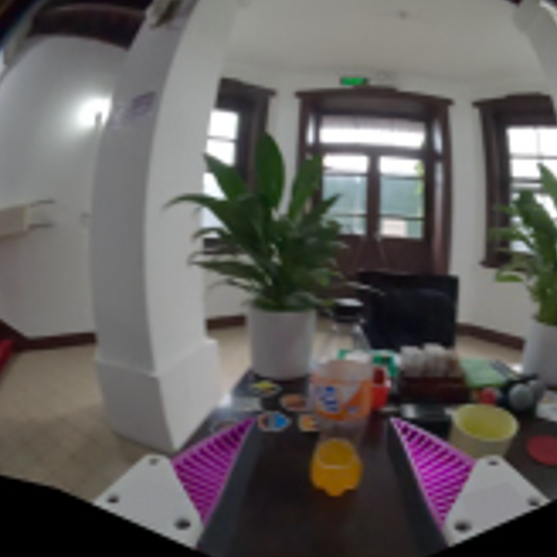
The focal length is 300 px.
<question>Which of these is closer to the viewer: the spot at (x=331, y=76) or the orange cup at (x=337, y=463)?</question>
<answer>It's the orange cup at (x=337, y=463).</answer>
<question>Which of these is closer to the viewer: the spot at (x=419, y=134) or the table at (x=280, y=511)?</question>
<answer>It's the table at (x=280, y=511).</answer>
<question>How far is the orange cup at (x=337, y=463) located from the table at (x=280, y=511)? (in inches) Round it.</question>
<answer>Roughly 4in.</answer>
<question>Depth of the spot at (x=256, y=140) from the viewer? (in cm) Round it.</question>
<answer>343cm or so.</answer>
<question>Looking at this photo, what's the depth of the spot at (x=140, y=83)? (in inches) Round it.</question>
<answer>Roughly 44in.</answer>
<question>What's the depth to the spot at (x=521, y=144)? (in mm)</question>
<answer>2381mm, roughly.</answer>
